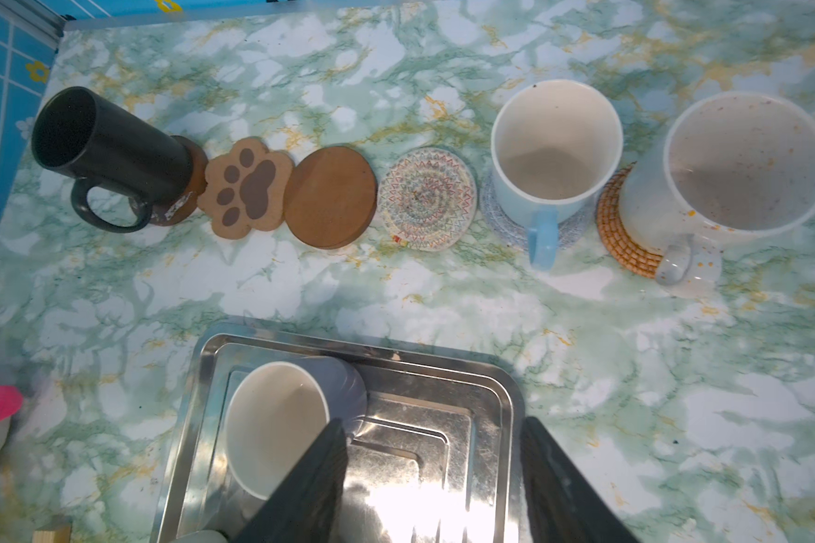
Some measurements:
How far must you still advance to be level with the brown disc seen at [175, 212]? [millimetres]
298 mm.

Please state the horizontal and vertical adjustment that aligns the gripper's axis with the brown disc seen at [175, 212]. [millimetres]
Left: 307 mm and down: 36 mm.

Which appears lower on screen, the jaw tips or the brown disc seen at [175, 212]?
The jaw tips.

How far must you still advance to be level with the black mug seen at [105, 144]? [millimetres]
248 mm.

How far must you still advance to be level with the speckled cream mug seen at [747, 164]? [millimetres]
179 mm.

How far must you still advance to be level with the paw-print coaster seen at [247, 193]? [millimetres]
300 mm.

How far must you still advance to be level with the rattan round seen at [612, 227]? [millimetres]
211 mm.

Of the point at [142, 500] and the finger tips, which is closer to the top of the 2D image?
The finger tips.

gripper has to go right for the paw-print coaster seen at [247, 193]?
No.

